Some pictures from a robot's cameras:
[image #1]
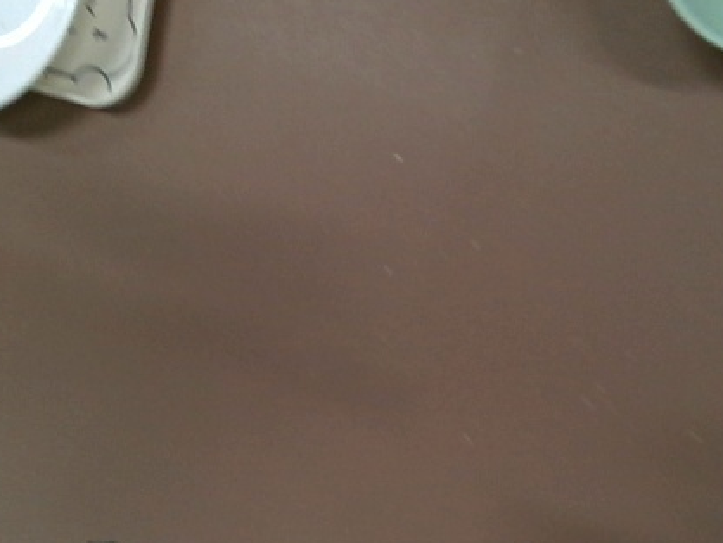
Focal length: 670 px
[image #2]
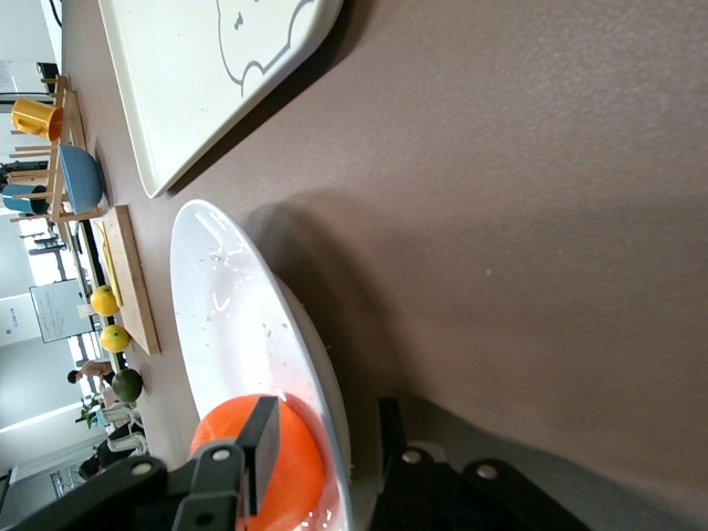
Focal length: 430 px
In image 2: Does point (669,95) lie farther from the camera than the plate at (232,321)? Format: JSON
{"estimate": false}
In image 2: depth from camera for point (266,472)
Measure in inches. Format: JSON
{"estimate_in": 5.7}
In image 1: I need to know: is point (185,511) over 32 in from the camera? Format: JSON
{"estimate": false}
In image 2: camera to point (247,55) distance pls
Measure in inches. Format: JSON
{"estimate_in": 8.3}
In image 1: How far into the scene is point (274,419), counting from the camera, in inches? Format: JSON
{"estimate_in": 16.8}
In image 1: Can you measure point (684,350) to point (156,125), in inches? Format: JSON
{"estimate_in": 13.4}
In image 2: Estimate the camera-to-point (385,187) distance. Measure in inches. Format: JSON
{"estimate_in": 6.0}
